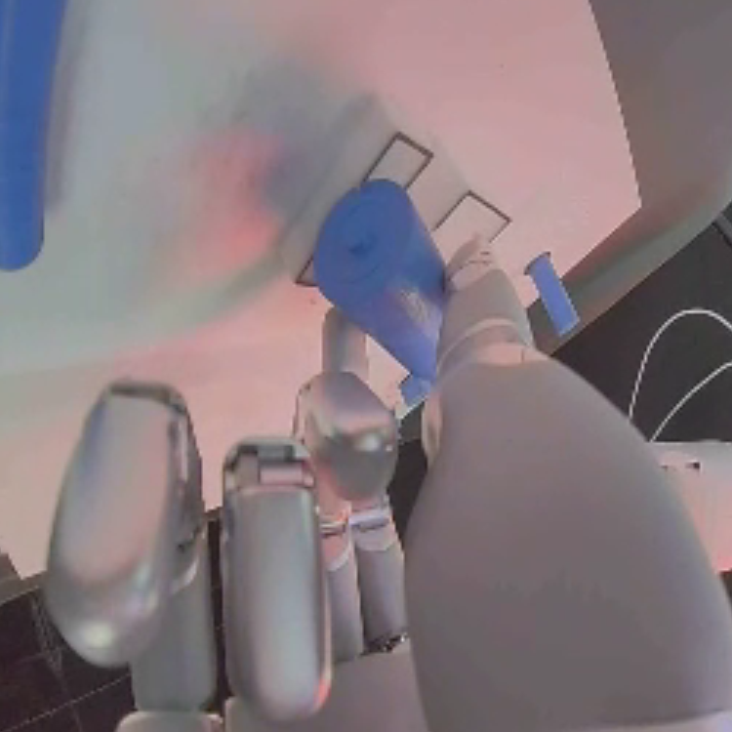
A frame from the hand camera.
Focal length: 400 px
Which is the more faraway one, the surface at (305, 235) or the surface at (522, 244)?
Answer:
the surface at (522, 244)
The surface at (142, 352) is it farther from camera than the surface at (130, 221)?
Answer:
yep
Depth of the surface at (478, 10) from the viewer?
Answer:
9.0 centimetres
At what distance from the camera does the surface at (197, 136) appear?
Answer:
8.7 centimetres
